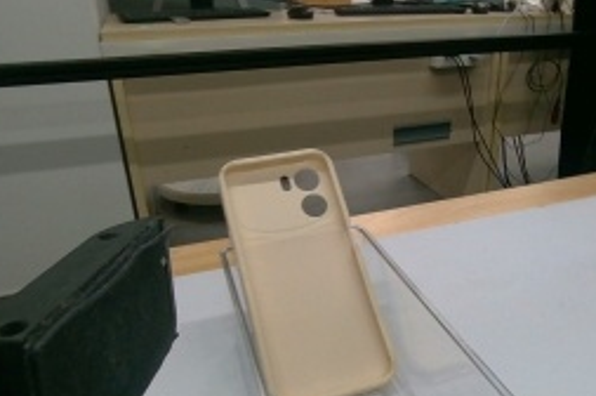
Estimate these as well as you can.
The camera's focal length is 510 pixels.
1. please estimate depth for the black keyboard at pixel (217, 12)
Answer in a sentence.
From where the picture was taken, the black keyboard at pixel (217, 12) is about 158.4 centimetres away.
